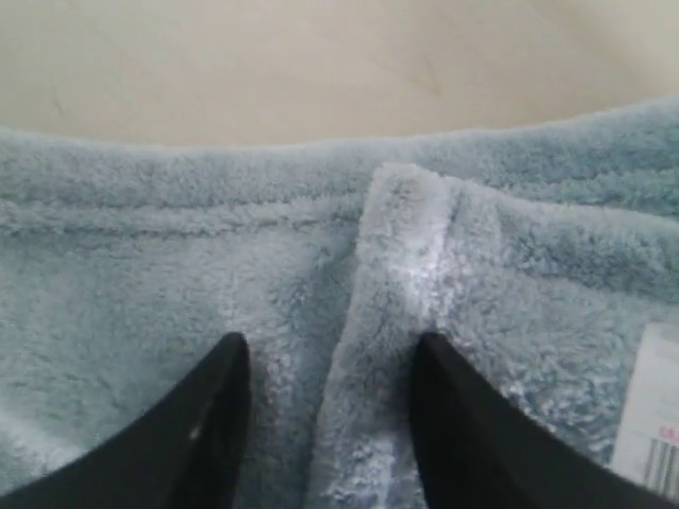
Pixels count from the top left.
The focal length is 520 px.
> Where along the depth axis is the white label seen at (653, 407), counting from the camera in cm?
10.7 centimeters.
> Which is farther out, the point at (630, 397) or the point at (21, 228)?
The point at (21, 228).
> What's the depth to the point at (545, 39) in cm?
16.2 centimeters.
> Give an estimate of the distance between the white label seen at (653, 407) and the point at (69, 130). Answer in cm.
15.4 centimeters.
